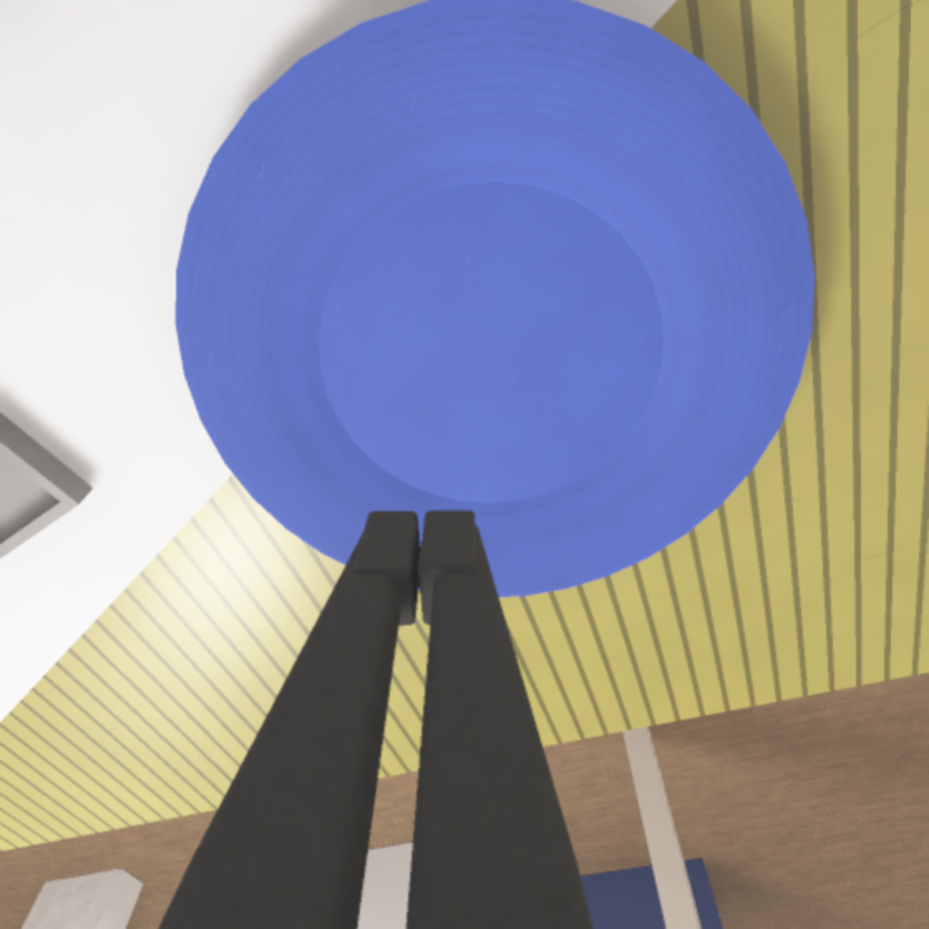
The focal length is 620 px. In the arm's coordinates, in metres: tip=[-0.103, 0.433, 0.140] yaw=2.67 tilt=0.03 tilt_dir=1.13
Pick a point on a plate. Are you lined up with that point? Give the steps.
Plate: pixel (496, 287)
Where the gripper would land: (448, 283)
Gap right in the image ≈ 0.018 m
Gap up in the image ≈ -0.002 m
Image right, in the arm's axes = (cos(yaw), sin(yaw)) = (cos(2.67), sin(2.67)) = (-0.891, 0.454)
Image up, in the arm's axes = (-sin(yaw), cos(yaw)) = (-0.454, -0.891)
Move = gap right × image right + gap up × image up = 0.018 × (-0.891, 0.454) + (-0.002) × (-0.454, -0.891) = (-0.015, 0.010) m
Target = tip + move = (-0.103, 0.433) + (-0.015, 0.010) = (-0.118, 0.443) m
Length of the move = √((-0.015)² + 0.010²) = 0.018 m
Lined up (within 0.02 m)? 0.018 < 0.02, so yes
